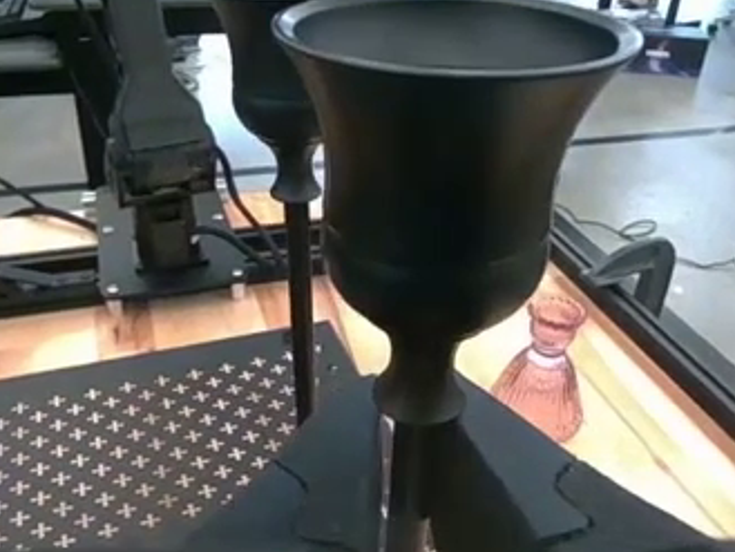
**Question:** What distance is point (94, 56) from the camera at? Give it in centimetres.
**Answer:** about 100.3 cm

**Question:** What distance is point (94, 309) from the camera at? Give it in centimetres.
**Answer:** about 61.5 cm

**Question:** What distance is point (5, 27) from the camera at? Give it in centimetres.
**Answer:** about 104.4 cm

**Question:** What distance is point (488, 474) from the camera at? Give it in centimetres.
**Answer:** about 7.8 cm

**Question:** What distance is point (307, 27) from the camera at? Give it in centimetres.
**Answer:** about 8.9 cm

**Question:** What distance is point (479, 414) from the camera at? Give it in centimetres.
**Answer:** about 8.8 cm

